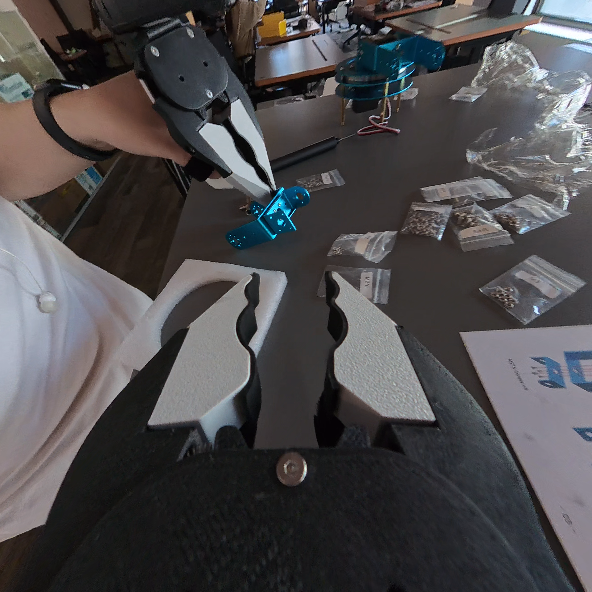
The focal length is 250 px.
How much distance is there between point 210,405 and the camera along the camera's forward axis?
0.066m

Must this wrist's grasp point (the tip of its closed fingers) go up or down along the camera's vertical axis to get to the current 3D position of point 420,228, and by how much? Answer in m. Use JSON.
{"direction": "up", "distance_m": 0.057}

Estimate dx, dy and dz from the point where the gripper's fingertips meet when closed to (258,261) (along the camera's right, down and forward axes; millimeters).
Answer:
(-39, -24, 115)

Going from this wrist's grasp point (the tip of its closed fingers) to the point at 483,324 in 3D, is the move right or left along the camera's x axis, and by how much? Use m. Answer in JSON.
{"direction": "right", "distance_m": 0.146}

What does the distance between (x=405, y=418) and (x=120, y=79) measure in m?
0.319

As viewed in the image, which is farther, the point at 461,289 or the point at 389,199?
the point at 389,199

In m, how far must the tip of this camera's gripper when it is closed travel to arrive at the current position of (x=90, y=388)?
0.255

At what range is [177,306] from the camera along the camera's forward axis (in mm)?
247

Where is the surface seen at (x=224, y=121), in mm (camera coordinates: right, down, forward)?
(-68, -164, 233)

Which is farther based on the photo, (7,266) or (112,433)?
(7,266)

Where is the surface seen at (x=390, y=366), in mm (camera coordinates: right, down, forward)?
(29, 22, 77)

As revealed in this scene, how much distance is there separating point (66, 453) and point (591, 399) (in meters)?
0.420

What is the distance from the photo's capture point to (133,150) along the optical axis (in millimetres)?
241

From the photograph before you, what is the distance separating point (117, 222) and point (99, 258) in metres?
0.520

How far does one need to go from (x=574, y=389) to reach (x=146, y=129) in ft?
1.248

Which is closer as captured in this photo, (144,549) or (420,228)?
(144,549)

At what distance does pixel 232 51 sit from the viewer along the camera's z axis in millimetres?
2489

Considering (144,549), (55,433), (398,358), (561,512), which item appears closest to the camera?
(144,549)

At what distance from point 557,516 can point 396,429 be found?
0.142 m

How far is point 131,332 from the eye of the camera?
0.721ft

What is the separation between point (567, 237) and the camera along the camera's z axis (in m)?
0.227

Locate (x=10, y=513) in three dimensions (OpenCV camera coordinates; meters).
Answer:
(-0.259, 0.197, 0.225)

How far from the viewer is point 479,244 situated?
23.5 centimetres

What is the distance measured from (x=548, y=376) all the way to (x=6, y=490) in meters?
0.429

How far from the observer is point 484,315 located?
195 mm

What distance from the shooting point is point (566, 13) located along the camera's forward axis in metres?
2.944

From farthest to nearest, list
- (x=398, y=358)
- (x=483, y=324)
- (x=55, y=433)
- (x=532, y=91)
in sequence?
(x=532, y=91) > (x=55, y=433) > (x=483, y=324) > (x=398, y=358)
